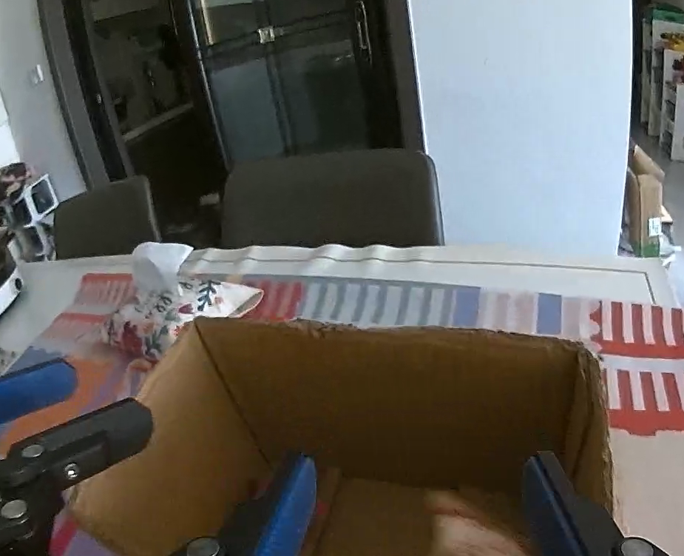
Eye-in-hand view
<question>How long would a straight line from the surface at (659, 146) to the surface at (349, 75) be? Use centimetres.</question>
<answer>I'd say 288.2cm.</answer>
<question>Say the depth of the surface at (43, 280). Use centimetres.</question>
<answer>87.4cm, roughly.</answer>
<question>Between the surface at (659, 146) and the surface at (554, 39), what's closest to the camera?</question>
<answer>The surface at (554, 39), by the look of it.</answer>
<question>Which is farther away in this picture, the surface at (404, 365) or the surface at (309, 45)?</question>
<answer>It's the surface at (309, 45).</answer>
<question>Measure the surface at (554, 39) to the surface at (404, 365), straight line. Use centimetres.</question>
<answer>approx 112.5cm</answer>
<question>From where the camera stands, is the surface at (349, 75) or the surface at (161, 499) closer?</question>
<answer>That's the surface at (161, 499).</answer>
<question>If you measured straight from the surface at (309, 45) to the surface at (161, 499) with a ruler, what would you get? Use centimetres.</question>
<answer>~140.5cm</answer>
